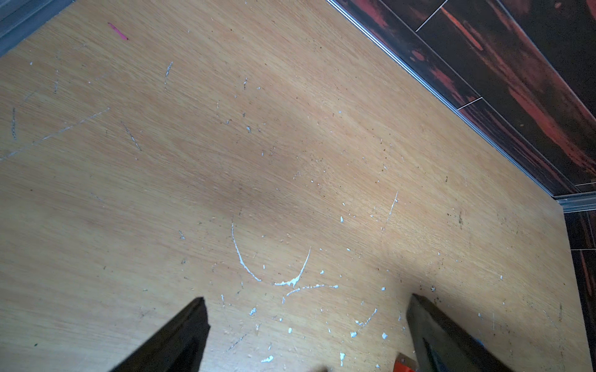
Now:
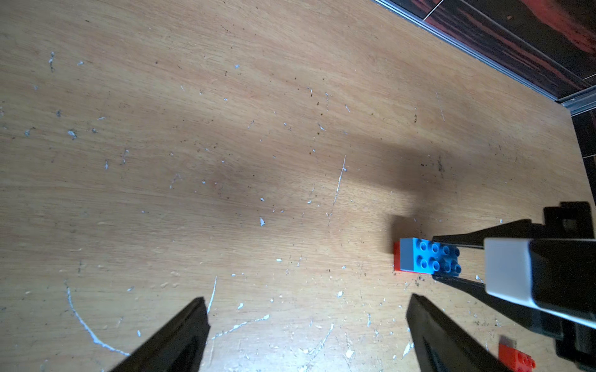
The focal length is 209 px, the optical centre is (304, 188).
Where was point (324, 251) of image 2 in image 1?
[377, 254]
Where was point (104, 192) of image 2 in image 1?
[259, 170]
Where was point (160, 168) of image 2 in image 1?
[289, 164]
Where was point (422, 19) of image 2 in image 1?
[457, 109]
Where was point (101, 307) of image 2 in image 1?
[247, 241]
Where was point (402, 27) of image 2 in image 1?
[444, 111]
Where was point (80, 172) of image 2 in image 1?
[249, 153]
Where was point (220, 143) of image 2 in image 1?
[324, 159]
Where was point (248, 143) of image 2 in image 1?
[340, 163]
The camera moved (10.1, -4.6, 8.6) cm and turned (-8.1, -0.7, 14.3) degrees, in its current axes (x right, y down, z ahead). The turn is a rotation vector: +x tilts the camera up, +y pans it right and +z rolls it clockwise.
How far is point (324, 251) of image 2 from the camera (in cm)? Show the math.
Same point in image 1: (377, 254)
Lens distortion: small
With the camera's turn undone = (377, 254) rotated by (8.1, 0.7, -14.3) degrees = (388, 204)
Shift in x = 388 - 324 = 64 px
Pixels from centre = 388 - 304 = 84 px
Depth = (focal length * move right - pixels from centre * move ahead) / shift = (209 * 10.1 - 84 * 8.6) / 64 = (2110.9 - 722.4) / 64 = 1388.5 / 64 = 21.7 cm
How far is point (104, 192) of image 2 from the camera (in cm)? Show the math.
Same point in image 1: (259, 170)
Lens distortion: small
With the camera's turn undone = (259, 170) rotated by (8.1, 0.7, -14.3) degrees = (254, 152)
Shift in x = 254 - 104 = 150 px
Pixels from centre = 254 - 304 = -50 px
Depth = (focal length * move right - pixels from centre * move ahead) / shift = (209 * 10.1 - (-50) * 8.6) / 150 = (2110.9 - (-430)) / 150 = 2540.9 / 150 = 16.9 cm
